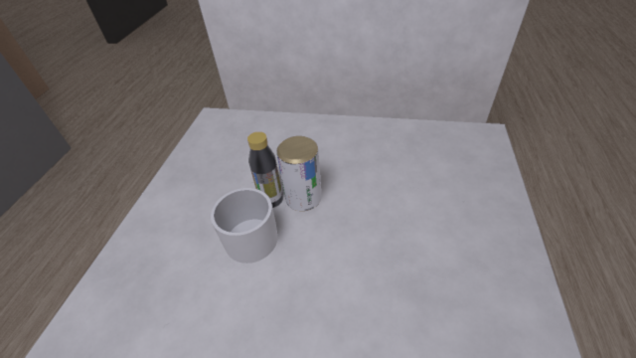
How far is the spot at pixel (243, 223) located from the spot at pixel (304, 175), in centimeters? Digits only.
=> 14.2
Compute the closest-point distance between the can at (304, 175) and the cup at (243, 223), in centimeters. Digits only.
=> 4.2
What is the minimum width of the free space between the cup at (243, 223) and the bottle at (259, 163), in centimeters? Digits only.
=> 2.4
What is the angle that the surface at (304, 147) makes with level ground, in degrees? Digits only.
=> 0
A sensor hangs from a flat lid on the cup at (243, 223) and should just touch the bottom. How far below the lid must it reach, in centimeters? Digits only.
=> 7.3
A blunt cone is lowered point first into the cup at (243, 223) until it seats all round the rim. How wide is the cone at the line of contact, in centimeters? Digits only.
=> 8.2
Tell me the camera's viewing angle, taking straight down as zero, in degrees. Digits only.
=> 45
